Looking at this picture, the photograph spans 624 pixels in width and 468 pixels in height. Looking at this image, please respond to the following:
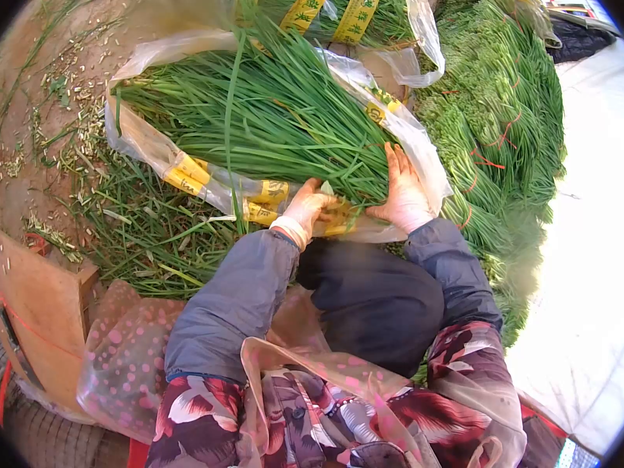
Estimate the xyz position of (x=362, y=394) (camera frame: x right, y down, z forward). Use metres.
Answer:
(0.047, 0.150, 0.184)

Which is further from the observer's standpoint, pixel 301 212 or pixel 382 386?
pixel 301 212

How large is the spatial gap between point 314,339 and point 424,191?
323 mm

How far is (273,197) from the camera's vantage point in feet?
1.335

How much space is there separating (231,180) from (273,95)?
0.522ft

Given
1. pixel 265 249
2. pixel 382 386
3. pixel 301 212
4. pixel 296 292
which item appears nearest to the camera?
pixel 382 386

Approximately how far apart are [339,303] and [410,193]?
0.697ft

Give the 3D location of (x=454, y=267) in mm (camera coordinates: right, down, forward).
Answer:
(207, 49, 302)

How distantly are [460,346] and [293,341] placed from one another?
27.1 cm

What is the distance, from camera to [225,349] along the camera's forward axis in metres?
0.208

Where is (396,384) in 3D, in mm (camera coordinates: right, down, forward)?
(95, 168, 218)

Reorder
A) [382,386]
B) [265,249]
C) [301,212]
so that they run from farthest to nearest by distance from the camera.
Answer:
[301,212], [265,249], [382,386]

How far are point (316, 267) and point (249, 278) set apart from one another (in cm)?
17.4

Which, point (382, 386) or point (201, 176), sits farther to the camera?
point (201, 176)

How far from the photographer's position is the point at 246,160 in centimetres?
40.0

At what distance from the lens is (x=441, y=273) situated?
31.1cm

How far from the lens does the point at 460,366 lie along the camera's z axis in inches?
7.86

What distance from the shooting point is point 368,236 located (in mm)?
428

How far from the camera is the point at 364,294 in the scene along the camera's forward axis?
293mm

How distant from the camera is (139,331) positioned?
0.258m

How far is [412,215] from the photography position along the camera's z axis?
1.206 feet

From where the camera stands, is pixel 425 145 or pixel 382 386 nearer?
pixel 382 386

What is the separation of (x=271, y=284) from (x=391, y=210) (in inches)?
9.37
